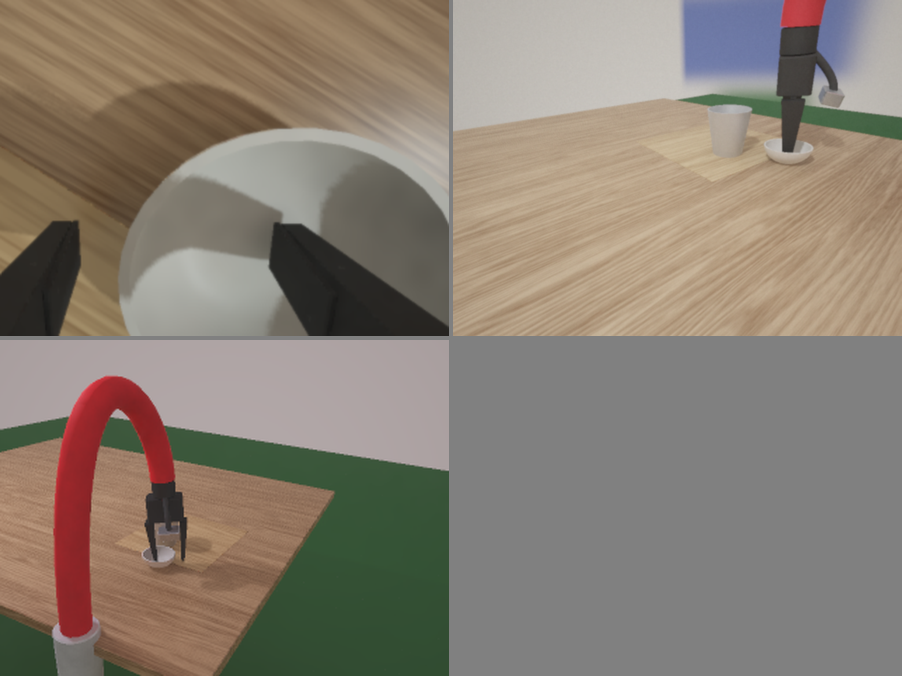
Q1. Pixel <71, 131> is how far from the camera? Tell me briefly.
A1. Approximately 0.102 m.

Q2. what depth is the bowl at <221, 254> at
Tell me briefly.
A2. Estimated at 0.118 m.

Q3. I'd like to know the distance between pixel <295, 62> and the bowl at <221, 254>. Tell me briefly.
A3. Looks like 0.069 m.

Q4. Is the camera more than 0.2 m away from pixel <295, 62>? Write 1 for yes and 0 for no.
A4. 0

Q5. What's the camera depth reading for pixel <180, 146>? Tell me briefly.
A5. Close to 0.110 m.

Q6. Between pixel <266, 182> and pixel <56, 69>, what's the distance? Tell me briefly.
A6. roughly 0.079 m

